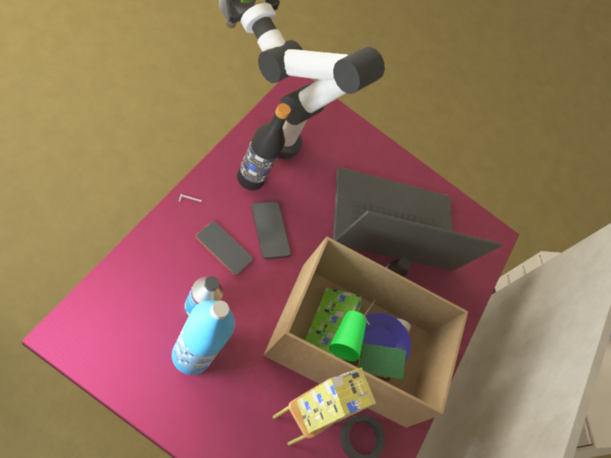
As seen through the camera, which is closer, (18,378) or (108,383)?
(108,383)

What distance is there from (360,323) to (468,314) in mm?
419

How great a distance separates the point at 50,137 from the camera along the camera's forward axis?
2320mm

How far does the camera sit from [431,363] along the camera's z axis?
1.449 metres

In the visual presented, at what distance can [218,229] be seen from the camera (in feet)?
4.870

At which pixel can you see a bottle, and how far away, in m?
(263, 150), 1.421 m

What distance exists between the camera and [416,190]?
5.726 feet

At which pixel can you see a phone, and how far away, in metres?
(270, 230), 1.531 metres

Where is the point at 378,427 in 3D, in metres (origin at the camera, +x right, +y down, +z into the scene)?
(0.166, 0.452, 1.374)

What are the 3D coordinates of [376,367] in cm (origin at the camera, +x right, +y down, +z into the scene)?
(16.2, 31.4, 136.3)

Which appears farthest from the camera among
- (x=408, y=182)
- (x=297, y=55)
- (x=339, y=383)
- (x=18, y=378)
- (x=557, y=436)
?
(x=18, y=378)

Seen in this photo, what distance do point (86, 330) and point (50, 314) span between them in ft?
0.272

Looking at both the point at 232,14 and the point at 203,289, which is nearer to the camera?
the point at 203,289

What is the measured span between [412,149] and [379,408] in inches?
69.41

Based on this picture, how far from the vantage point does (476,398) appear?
1.644 m

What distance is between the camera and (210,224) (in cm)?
148.3

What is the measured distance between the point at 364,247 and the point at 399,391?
43.1cm

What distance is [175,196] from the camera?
4.905ft

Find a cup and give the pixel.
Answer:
(349, 337)

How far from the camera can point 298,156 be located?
1.676m
